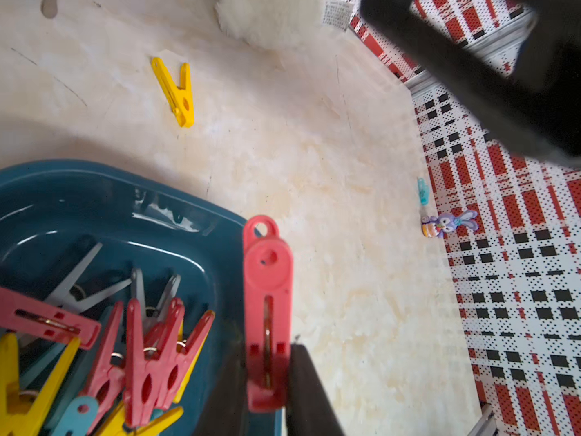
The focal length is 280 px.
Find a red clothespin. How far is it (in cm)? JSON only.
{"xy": [268, 263], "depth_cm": 8.2}
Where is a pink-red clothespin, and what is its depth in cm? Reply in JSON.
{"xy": [107, 376], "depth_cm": 13.8}
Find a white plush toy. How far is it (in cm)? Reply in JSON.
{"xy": [271, 7], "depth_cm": 28.2}
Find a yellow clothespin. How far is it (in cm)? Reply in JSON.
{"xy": [178, 95], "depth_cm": 22.4}
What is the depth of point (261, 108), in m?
0.309
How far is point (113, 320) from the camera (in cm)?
14.8
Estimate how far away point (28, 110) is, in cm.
16.5
